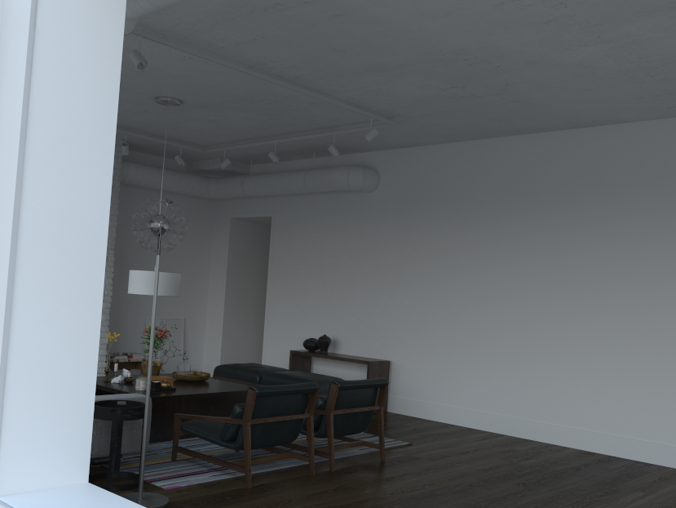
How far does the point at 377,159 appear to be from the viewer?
920 centimetres

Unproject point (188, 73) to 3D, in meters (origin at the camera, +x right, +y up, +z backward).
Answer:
(-1.31, 1.59, -6.43)

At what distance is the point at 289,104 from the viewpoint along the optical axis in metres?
7.24

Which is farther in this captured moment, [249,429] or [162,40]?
[162,40]

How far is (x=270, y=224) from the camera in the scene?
11503 millimetres

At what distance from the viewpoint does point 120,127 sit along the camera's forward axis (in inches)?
347

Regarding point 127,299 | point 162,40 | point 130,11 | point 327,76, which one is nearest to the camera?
point 130,11

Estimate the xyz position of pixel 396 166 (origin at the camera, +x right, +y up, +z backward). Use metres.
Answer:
(0.73, 1.09, -8.97)

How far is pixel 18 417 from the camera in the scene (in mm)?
2570

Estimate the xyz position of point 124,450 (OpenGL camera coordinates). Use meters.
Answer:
(-1.53, -1.40, -5.19)

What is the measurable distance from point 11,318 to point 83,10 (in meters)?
1.17

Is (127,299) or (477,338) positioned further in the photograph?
(127,299)

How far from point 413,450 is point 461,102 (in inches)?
127

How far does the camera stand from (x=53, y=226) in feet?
8.72

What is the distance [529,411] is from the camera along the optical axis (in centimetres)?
747

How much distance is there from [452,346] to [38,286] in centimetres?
612

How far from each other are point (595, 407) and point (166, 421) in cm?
407

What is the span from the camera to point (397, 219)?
8890 millimetres

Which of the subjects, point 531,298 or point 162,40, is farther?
point 531,298

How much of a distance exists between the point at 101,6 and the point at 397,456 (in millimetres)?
4634

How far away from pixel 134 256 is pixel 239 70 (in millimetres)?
5103

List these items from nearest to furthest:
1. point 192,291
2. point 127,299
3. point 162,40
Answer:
point 162,40, point 127,299, point 192,291

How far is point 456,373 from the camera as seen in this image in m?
8.12
